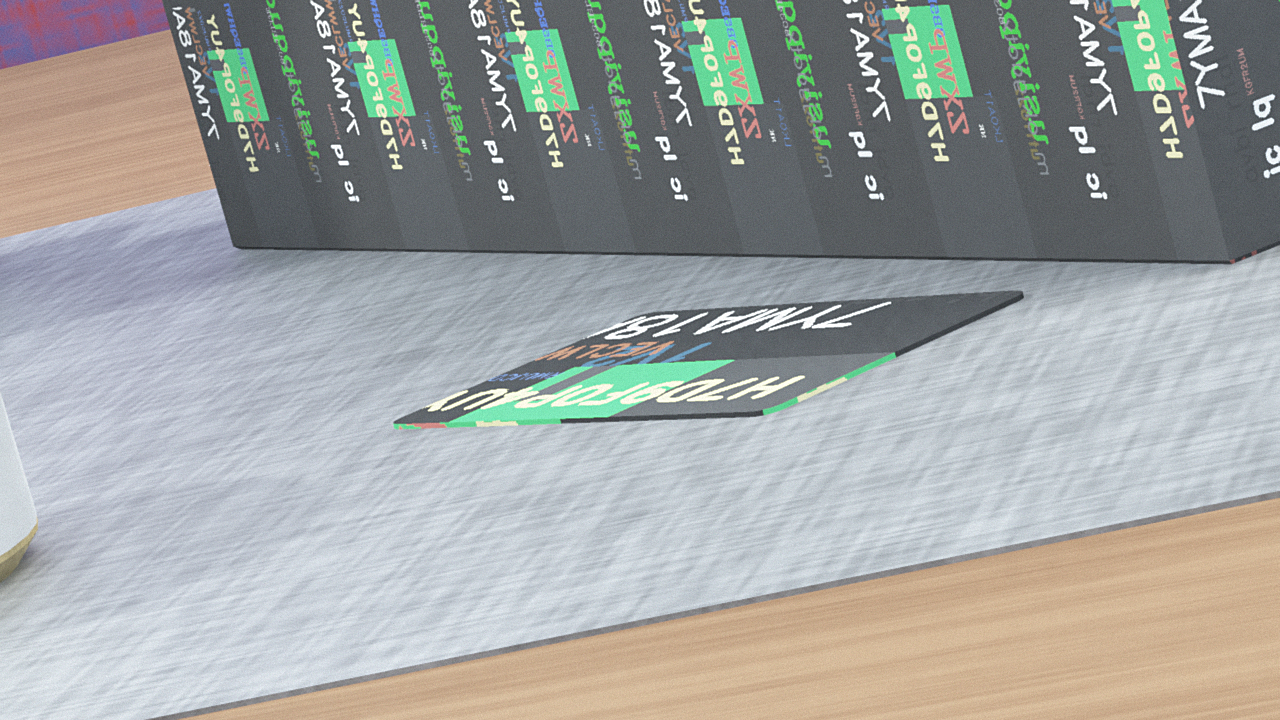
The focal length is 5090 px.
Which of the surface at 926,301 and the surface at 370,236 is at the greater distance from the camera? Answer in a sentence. The surface at 370,236 is farther.
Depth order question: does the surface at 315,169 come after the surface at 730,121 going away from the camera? yep
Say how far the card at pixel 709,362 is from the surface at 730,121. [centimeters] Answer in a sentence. I'd say 8.2 cm.
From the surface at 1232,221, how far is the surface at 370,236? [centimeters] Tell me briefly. Estimated: 25.9 cm.
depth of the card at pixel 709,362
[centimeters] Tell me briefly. Approximately 73.9 cm.
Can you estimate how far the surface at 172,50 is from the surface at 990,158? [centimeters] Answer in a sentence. It comes to 66.9 cm.
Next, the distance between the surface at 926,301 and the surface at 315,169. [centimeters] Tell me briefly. approx 22.9 cm
